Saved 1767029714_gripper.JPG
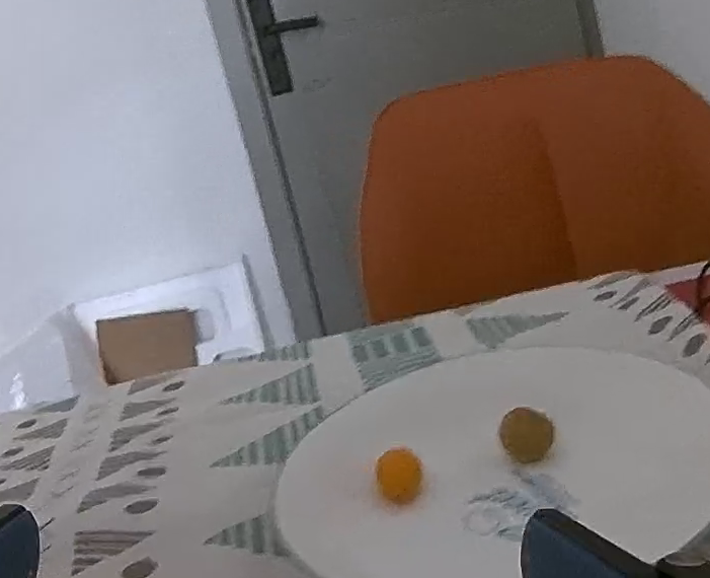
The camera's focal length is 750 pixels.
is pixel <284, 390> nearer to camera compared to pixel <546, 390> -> no
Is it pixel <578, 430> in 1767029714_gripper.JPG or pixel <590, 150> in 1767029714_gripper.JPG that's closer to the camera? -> pixel <578, 430> in 1767029714_gripper.JPG
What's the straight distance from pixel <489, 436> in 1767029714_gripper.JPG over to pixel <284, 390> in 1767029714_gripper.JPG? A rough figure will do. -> 18 cm
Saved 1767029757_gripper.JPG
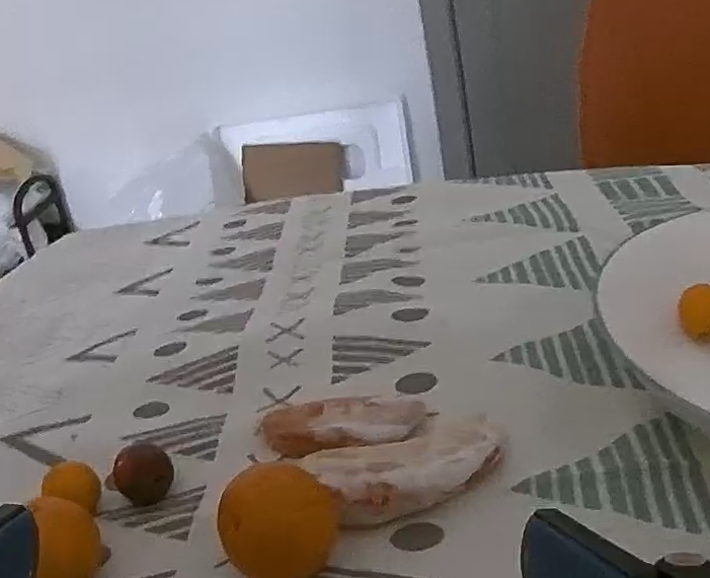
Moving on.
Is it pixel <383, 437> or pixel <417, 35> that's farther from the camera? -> pixel <417, 35>
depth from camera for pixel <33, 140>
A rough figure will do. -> 191 cm
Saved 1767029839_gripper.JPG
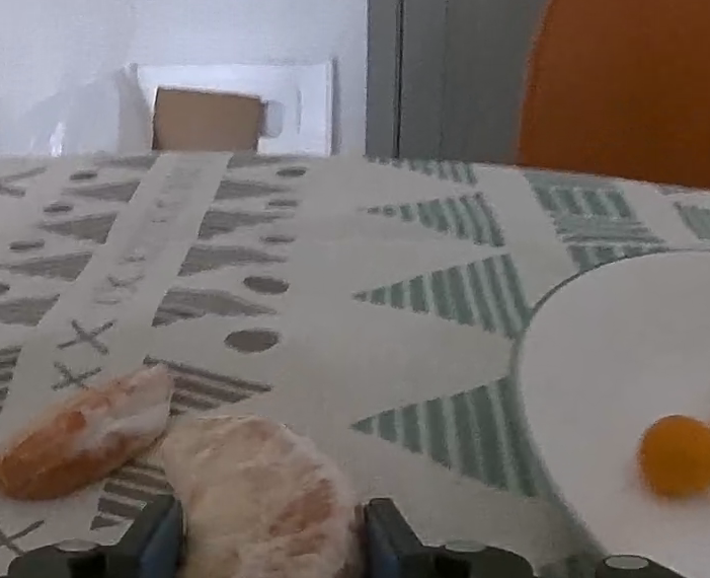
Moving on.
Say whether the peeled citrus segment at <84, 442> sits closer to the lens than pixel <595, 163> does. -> yes
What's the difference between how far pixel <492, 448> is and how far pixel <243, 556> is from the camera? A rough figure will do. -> 12 cm
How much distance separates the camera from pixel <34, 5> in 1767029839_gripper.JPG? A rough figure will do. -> 160 cm
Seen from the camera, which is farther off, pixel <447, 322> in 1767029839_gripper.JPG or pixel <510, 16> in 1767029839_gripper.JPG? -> pixel <510, 16> in 1767029839_gripper.JPG
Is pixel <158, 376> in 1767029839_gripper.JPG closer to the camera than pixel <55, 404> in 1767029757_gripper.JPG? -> yes
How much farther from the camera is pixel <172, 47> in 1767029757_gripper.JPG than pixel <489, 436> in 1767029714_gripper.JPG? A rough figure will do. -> 138 cm
